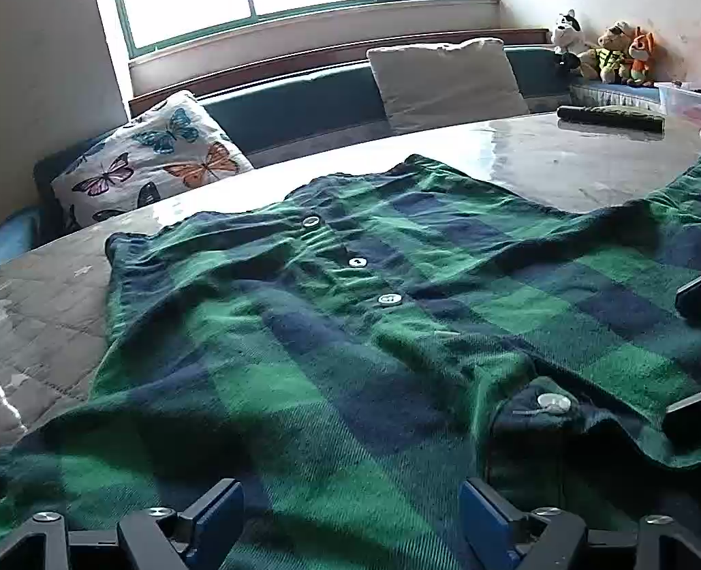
Q: The spot at (33,61): how much farther than the round table at (28,324) in cm? Answer in a sentence.
A: That's about 124.4 centimeters.
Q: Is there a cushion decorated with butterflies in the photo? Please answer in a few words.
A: Yes, there is.
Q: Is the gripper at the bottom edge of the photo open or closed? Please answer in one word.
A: Open
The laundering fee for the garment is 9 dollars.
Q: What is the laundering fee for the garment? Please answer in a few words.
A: 9 dollars
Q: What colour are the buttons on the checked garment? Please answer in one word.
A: White
